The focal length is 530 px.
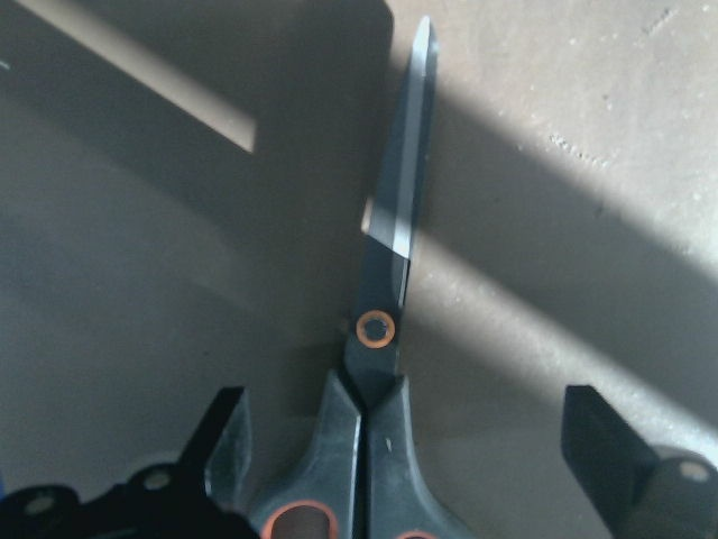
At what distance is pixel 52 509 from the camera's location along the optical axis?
91mm

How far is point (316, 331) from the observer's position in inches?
5.94

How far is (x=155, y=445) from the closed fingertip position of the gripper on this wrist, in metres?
0.08

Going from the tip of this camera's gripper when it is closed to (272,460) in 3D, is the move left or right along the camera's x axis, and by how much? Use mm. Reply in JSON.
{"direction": "left", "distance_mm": 40}

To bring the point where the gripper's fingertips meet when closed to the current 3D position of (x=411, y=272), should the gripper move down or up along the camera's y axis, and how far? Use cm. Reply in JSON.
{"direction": "up", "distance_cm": 3.7}

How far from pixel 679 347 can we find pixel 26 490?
0.16 metres

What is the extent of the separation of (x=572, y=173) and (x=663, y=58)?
0.116 feet

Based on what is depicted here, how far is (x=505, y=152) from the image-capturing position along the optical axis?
13.9cm

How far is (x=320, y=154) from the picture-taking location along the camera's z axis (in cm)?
14.1

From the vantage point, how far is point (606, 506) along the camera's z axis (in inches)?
4.60

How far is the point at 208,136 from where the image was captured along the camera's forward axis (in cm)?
14.2

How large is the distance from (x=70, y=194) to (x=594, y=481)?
155 millimetres

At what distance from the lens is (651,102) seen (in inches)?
5.30

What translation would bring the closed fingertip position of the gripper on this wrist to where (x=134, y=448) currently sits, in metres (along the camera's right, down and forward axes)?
(-0.083, 0.017, 0.002)

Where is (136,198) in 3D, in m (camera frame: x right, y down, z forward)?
(-0.064, -0.019, 0.146)

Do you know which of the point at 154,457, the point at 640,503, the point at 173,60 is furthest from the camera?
the point at 154,457

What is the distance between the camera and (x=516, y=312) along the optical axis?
147 mm

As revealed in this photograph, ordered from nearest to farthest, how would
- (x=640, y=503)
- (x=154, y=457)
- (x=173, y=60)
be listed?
(x=640, y=503)
(x=173, y=60)
(x=154, y=457)

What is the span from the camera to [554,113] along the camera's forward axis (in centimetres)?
13.6

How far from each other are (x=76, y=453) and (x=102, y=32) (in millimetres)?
124

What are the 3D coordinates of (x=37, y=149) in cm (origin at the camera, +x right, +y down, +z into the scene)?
(-9.1, -3.3, 14.4)

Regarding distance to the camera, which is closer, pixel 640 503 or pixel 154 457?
pixel 640 503

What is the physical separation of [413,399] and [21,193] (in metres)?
0.13

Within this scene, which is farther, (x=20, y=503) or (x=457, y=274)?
(x=457, y=274)

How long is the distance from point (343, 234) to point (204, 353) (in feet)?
0.18

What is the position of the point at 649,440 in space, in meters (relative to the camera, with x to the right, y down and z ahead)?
(0.082, 0.050, 0.152)
